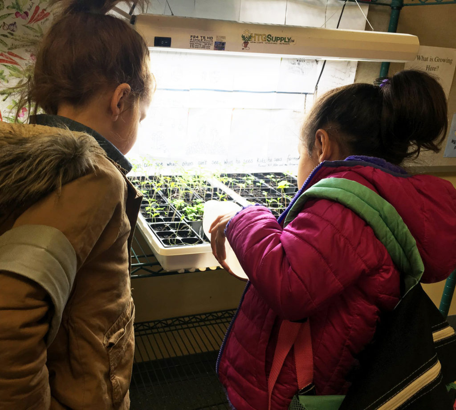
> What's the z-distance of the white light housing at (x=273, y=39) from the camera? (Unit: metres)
1.303
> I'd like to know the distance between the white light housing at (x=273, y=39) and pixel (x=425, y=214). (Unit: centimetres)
49.6
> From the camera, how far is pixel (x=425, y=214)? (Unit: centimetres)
103.5
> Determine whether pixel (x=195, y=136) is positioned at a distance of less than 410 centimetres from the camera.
Yes
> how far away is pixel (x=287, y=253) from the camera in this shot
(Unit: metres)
1.017
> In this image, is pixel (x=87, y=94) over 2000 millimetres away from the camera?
No
